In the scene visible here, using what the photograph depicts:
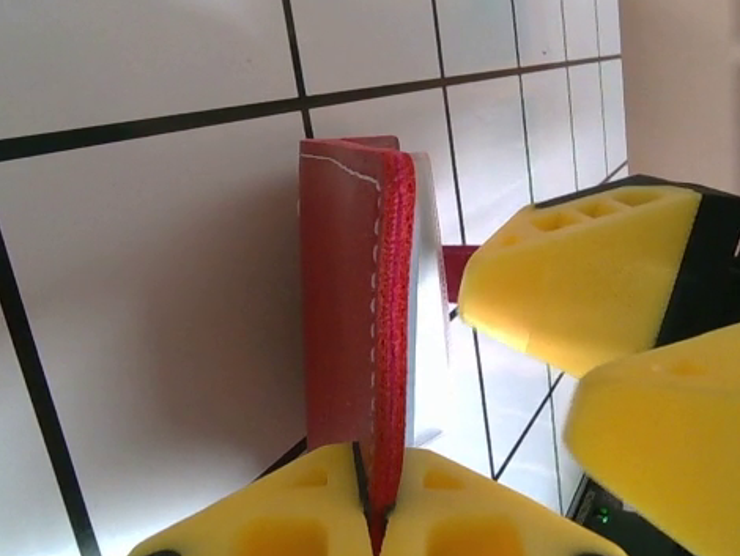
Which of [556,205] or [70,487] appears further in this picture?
[556,205]

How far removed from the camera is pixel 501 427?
1.082ft

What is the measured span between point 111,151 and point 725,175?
639 mm

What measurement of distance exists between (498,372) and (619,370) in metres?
0.239

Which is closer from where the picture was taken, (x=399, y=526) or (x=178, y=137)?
(x=399, y=526)

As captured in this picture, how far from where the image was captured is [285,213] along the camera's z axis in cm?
18.3

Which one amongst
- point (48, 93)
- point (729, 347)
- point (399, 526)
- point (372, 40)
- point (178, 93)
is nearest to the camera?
point (399, 526)

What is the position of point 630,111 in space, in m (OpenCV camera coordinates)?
(0.269, -0.173, 0.636)

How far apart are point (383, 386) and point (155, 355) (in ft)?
0.291

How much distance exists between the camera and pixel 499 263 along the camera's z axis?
14.1 cm

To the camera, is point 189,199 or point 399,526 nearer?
point 399,526

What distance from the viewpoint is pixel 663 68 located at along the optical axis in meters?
0.611

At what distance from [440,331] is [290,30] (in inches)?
3.89

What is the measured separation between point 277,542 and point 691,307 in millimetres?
126

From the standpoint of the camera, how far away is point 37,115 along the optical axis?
0.394 feet

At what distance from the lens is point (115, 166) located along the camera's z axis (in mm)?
135

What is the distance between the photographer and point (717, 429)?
0.084 metres

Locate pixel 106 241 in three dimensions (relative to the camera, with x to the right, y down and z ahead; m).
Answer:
(-0.057, -0.008, 0.134)

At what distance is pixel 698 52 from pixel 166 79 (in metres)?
0.605

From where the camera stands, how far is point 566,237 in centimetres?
14.3

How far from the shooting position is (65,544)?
0.421ft

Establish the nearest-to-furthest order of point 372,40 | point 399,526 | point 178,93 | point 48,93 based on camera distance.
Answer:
point 399,526 → point 48,93 → point 178,93 → point 372,40

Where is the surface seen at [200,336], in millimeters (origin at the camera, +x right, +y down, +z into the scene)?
(-43, 15, 157)
